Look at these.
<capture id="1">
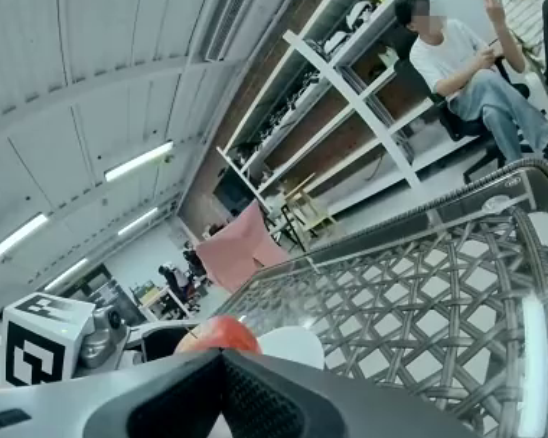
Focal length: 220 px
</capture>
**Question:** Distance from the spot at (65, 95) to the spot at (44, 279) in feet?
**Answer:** 13.6

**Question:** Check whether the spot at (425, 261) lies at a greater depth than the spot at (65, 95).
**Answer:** No.

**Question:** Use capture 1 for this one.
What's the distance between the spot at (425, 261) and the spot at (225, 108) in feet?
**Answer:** 13.7

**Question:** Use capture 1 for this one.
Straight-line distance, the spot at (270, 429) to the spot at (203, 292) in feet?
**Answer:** 16.7

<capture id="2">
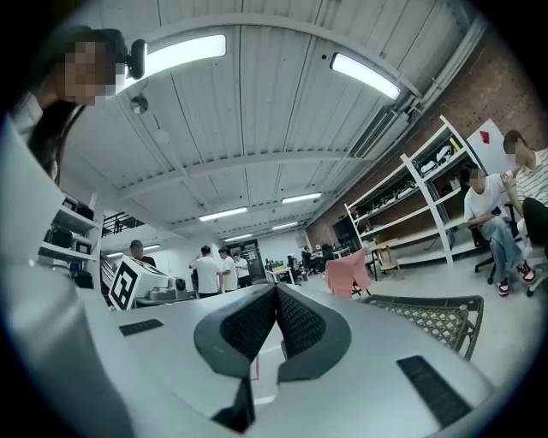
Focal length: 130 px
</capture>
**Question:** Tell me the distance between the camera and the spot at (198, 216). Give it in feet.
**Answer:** 12.2

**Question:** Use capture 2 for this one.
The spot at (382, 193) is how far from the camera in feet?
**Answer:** 9.2

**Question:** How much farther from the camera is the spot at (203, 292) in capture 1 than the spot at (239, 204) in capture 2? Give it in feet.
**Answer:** 3.1

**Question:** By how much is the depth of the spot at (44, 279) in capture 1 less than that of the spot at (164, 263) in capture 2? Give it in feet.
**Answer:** 3.1

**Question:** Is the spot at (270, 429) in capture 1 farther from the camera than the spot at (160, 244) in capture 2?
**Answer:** No.

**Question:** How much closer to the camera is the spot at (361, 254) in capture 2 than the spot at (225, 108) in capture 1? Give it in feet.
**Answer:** 7.1

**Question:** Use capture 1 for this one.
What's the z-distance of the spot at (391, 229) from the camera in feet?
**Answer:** 1.0

